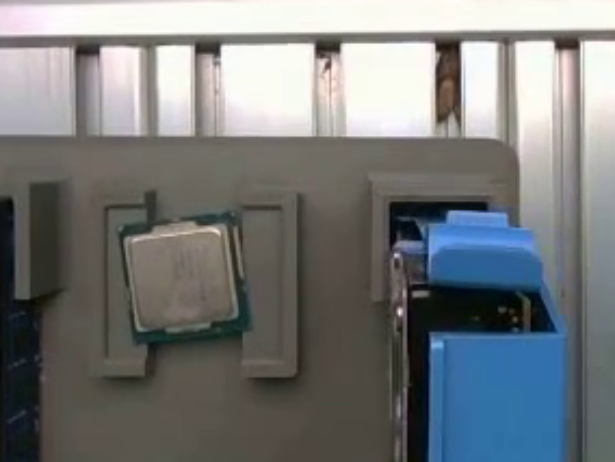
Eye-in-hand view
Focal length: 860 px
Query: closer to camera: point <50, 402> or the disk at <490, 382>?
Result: disk at <490, 382>
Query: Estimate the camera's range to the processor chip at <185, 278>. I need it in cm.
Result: 27.3
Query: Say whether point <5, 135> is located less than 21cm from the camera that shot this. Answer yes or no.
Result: No.
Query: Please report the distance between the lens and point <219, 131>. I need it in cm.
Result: 29.0
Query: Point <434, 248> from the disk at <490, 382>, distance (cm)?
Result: 2.3
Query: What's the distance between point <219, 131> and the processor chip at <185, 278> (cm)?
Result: 5.1
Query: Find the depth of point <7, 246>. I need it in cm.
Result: 26.5
